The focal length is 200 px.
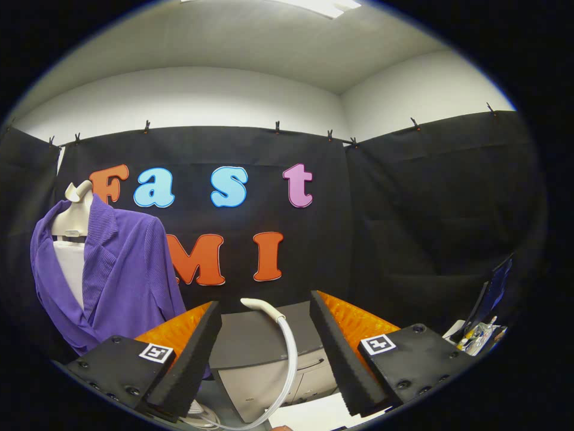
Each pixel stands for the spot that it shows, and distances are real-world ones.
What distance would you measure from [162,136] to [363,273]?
1666 mm

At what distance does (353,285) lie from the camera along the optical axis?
4.206 ft

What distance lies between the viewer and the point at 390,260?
1107 millimetres

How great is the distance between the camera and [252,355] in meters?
0.39

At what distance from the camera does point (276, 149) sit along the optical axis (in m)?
1.19

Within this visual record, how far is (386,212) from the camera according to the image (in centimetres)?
117.3

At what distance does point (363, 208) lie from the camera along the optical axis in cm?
131.2

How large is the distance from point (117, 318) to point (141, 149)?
1072 mm

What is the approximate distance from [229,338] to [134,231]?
443 millimetres

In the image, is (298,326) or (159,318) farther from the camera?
(298,326)

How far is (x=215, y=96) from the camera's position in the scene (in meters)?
1.58

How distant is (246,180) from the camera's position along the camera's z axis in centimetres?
108.5

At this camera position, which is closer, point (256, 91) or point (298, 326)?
point (298, 326)

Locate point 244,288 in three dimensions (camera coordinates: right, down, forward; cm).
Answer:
(-23.7, 48.0, 102.6)

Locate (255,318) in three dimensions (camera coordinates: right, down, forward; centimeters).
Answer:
(-10.5, 42.4, 60.4)

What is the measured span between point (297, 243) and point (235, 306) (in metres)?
0.57

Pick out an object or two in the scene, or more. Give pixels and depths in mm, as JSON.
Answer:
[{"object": "grey box", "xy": [259, 353], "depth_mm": 396}, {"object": "white curved hose", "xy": [292, 358], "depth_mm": 368}]

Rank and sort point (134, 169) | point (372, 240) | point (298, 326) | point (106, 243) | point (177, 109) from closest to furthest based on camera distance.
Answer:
point (106, 243) < point (298, 326) < point (134, 169) < point (372, 240) < point (177, 109)
